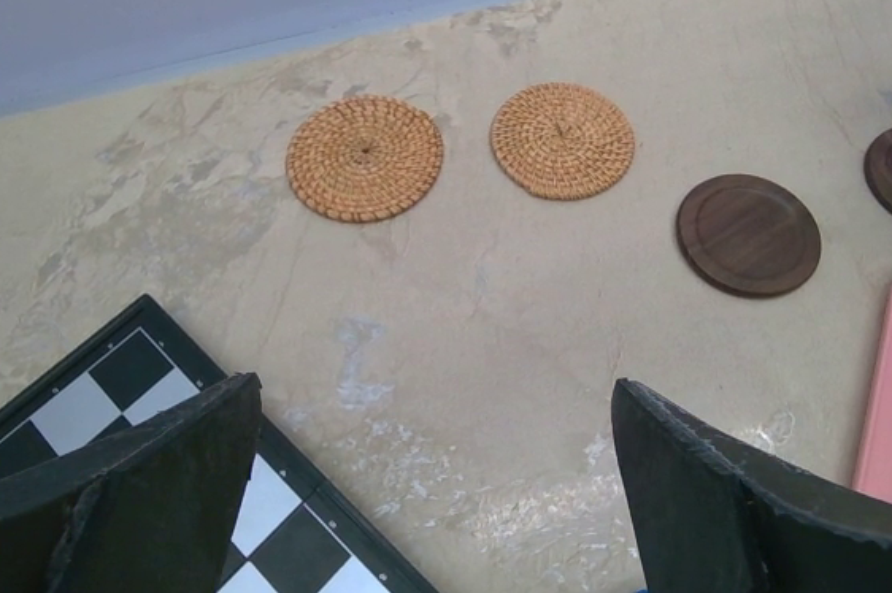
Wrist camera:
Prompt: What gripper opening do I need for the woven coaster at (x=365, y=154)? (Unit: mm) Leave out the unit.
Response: 107

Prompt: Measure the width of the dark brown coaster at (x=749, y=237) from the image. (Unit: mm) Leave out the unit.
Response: 89

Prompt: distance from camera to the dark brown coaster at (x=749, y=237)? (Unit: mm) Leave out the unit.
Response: 388

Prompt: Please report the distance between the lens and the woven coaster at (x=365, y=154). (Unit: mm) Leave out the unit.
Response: 425

